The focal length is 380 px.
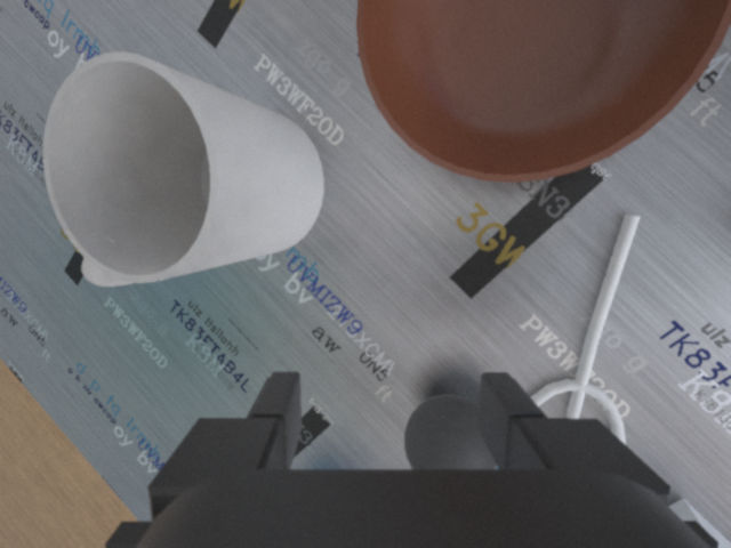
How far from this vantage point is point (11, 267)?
31.4cm

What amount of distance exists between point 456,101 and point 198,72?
0.516ft

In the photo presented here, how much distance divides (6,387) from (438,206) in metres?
2.032

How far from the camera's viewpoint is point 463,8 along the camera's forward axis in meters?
0.180

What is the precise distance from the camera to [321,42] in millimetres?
206

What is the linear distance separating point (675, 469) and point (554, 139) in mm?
175

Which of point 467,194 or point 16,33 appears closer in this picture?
point 467,194

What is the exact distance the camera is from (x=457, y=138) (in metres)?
0.179

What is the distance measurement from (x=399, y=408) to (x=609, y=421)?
0.110 metres

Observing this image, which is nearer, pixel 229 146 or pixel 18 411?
pixel 229 146

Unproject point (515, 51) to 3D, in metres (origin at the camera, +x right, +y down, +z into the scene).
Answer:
(0.069, -0.103, 0.177)

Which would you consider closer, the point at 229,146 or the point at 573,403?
the point at 229,146

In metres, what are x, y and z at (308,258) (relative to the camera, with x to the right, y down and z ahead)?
(-0.034, -0.009, 0.232)

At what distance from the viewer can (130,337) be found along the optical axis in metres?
0.288

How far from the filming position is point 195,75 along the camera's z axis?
233 millimetres

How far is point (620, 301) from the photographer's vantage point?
0.186m

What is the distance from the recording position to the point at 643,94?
15.0 cm
